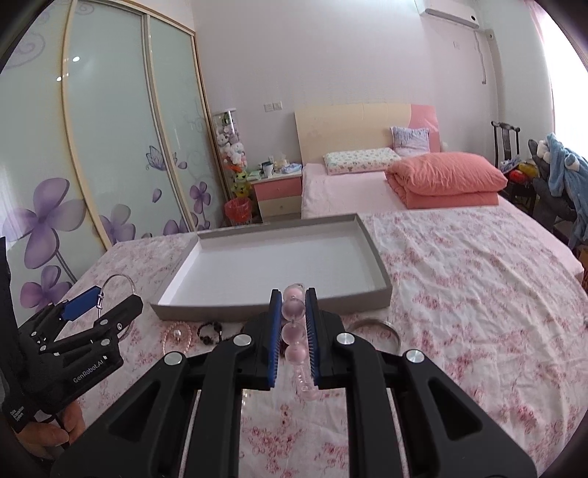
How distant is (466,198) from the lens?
95.7cm

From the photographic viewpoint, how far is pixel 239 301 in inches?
11.87

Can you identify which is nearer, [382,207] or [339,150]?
[382,207]

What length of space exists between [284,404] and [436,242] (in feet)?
1.123

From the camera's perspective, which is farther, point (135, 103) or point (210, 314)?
point (135, 103)

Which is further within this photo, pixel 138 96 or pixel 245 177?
pixel 245 177

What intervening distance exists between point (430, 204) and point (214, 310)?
45.85 inches

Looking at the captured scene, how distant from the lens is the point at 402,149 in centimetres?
183.4

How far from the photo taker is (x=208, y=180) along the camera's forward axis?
6.638 feet

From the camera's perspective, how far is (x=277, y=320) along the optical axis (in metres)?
0.092

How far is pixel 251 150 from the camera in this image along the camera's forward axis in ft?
7.138

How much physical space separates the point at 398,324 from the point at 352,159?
1.742 metres

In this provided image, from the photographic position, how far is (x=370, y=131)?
1.922 meters

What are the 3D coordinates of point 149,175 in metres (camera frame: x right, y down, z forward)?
(-0.945, -0.416, 1.228)

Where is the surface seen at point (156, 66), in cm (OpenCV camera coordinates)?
(-103.6, -130.3, 109.7)

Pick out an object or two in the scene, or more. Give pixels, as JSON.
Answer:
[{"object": "bead bracelet", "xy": [293, 309]}]

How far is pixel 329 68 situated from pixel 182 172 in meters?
1.652

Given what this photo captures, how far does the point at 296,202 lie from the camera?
205.3 centimetres
